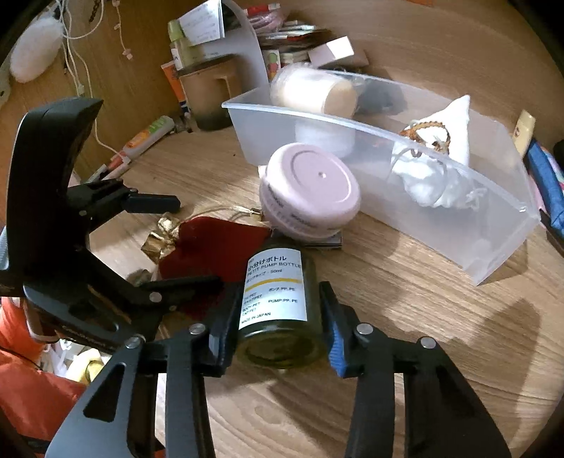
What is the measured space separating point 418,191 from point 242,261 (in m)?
0.12

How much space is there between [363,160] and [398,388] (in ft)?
0.46

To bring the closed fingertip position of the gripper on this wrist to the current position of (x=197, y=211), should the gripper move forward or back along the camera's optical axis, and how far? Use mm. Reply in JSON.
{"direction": "forward", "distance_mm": 67}

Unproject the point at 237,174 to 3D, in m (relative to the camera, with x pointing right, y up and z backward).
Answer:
(-0.043, 0.063, -0.221)

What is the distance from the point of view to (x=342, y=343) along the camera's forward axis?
2.65 inches

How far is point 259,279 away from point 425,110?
0.827 feet

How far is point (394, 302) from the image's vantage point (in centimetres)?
11.9

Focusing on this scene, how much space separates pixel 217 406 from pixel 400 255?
0.16m

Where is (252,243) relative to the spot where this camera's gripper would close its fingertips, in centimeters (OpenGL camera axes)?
(-1.8, 3.0, -1.7)

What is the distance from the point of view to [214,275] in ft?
0.43

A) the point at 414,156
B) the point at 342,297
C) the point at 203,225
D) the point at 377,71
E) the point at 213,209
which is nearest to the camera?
the point at 414,156

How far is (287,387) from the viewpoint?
0.10 metres

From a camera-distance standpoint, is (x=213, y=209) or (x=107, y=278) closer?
(x=107, y=278)

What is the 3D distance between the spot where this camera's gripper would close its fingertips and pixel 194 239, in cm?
7.0

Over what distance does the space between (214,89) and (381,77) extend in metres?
0.27

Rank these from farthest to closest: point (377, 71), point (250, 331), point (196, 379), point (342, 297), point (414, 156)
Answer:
point (377, 71) → point (342, 297) → point (414, 156) → point (250, 331) → point (196, 379)

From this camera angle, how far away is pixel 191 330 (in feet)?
0.24

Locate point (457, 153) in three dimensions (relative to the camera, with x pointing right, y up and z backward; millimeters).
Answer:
(121, 55, -102)

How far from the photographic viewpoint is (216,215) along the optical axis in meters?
0.19

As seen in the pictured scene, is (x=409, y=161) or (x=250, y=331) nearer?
(x=250, y=331)

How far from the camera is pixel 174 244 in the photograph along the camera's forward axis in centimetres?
14.1

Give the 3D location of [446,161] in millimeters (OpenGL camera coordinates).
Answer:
(87, 38, -83)

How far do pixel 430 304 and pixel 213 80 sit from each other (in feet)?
1.13

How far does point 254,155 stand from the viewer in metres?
0.21

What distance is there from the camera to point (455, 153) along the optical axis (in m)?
0.10

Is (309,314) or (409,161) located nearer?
(309,314)

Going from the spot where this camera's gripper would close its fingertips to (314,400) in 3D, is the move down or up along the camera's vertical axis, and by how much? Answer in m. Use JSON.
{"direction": "down", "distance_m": 0.054}
